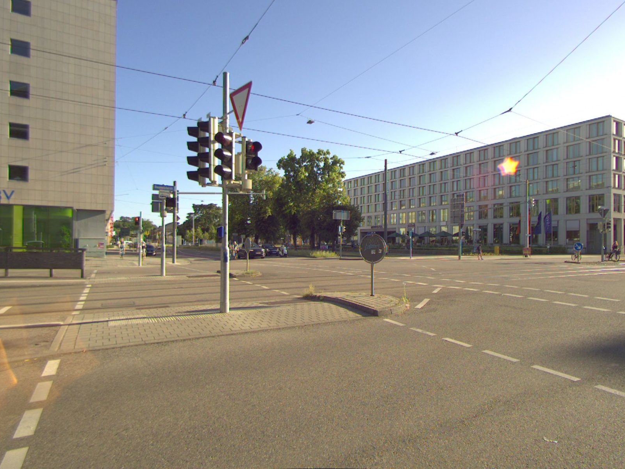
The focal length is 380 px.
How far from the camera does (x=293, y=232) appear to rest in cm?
6868

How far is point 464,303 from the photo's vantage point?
8283mm

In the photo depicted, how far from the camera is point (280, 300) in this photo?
827 cm

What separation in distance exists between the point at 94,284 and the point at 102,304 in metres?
3.95

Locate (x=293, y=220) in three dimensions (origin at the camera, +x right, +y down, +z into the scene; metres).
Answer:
(-3.25, -2.46, 68.58)

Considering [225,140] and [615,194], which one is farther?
[615,194]

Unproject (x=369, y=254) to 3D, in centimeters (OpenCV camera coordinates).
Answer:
(135, 45, 900)

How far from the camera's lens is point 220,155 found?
22.2 feet

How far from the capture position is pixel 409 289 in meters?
10.5

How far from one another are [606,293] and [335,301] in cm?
776

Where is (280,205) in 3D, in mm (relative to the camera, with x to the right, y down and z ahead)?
(-5524, -4746, 66622)

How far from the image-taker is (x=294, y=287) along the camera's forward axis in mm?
11372

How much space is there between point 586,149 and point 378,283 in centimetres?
7408

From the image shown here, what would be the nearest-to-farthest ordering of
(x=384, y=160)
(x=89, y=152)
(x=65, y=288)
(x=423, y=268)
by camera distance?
(x=65, y=288) < (x=423, y=268) < (x=89, y=152) < (x=384, y=160)

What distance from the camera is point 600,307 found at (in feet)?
26.2

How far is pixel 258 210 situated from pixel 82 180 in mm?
45371

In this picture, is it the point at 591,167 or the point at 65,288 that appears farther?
the point at 591,167

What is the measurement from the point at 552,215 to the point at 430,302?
77.0 metres

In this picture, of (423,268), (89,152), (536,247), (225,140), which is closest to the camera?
(225,140)

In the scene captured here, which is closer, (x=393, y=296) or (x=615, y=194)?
(x=393, y=296)

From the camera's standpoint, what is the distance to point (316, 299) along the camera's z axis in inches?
329

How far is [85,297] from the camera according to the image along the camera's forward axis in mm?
9225

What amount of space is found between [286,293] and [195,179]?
3.91 metres
